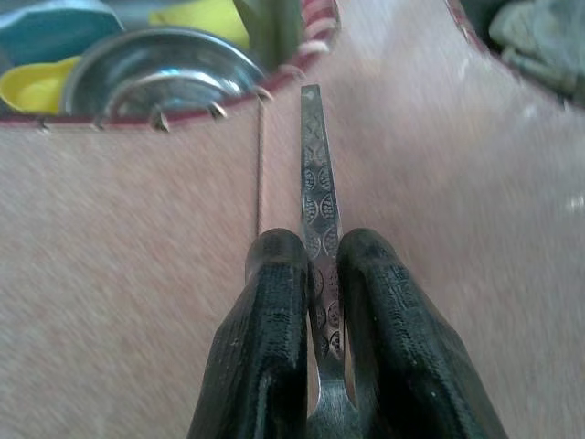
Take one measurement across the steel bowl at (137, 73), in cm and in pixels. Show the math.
Real span ~ 12.5 cm
Opposite edges: (66, 83), (249, 58)
Span in the image = sqrt((249 - 66)**2 + (83 - 58)**2) = 185 px
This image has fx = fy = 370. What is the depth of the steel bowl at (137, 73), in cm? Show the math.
Distance from the camera = focal length * real span / span in the image = 370 * 12.5 / 185 = 25.0 cm
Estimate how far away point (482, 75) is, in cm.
16.3
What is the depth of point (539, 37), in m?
0.34
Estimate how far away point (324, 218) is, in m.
0.11
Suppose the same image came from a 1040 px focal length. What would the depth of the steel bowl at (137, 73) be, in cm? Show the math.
Distance from the camera = focal length * real span / span in the image = 1040 * 12.5 / 185 = 70.3 cm
